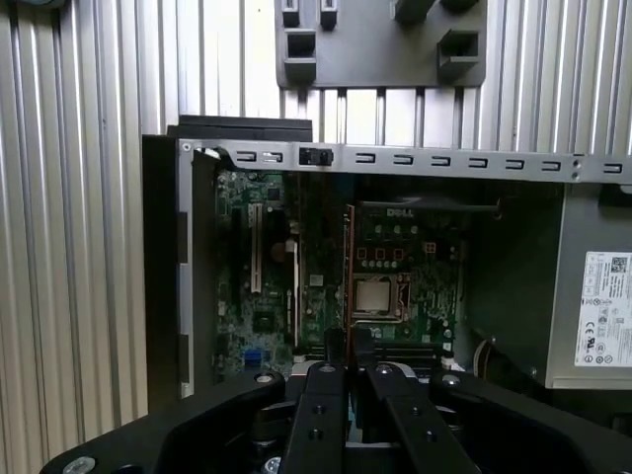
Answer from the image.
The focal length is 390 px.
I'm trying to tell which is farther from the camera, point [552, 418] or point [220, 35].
Point [220, 35] is farther.

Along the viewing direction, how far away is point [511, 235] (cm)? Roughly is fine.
31 cm from the camera.

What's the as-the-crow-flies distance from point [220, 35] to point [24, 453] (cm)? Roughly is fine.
49 cm or so.

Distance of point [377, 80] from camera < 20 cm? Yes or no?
No

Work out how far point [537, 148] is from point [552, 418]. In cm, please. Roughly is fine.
38 cm or so.

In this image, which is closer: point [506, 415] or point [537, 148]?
Looks like point [506, 415].

